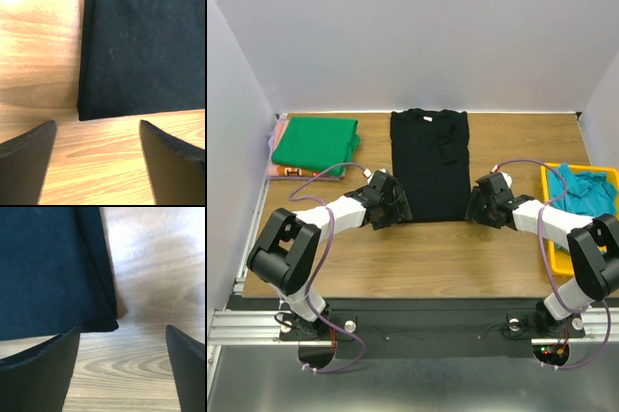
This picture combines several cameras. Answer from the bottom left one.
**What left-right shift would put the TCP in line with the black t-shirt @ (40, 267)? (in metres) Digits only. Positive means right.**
-0.083

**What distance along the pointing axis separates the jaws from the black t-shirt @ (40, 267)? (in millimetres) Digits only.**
62

